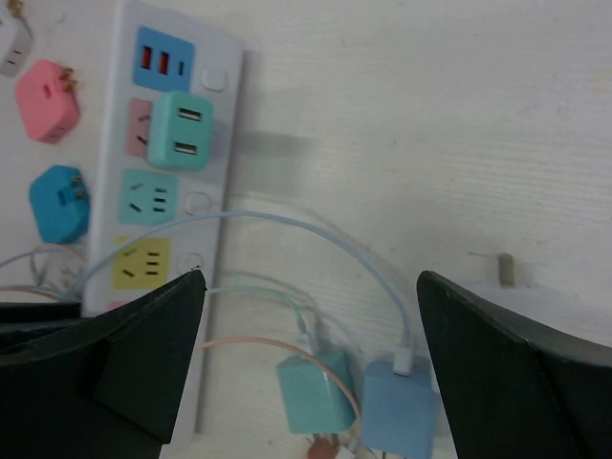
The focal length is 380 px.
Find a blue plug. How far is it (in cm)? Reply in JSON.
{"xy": [58, 193], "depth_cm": 33.0}
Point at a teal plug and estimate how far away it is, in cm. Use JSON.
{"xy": [182, 115], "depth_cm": 21.0}
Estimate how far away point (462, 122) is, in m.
0.214
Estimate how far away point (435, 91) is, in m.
0.219
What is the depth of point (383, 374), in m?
0.216
